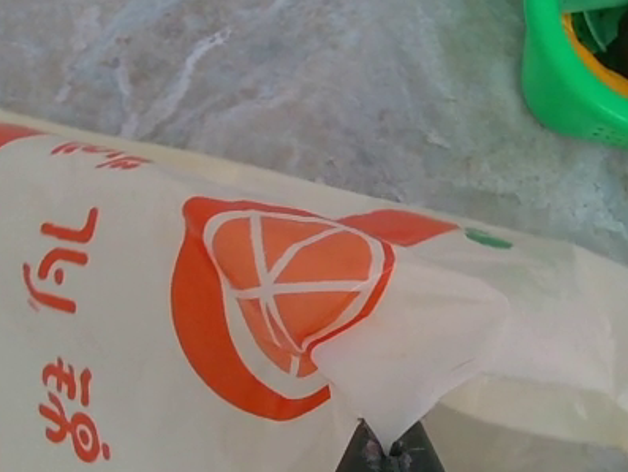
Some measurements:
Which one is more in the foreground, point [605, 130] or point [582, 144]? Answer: point [605, 130]
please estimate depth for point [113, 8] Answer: approx. 36.0 cm
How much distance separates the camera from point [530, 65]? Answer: approx. 33.8 cm
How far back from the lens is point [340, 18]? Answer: approx. 37.1 cm
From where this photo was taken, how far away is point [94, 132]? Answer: approx. 34.3 cm
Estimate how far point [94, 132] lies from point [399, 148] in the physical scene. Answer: approx. 16.6 cm
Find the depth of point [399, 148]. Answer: approx. 35.6 cm
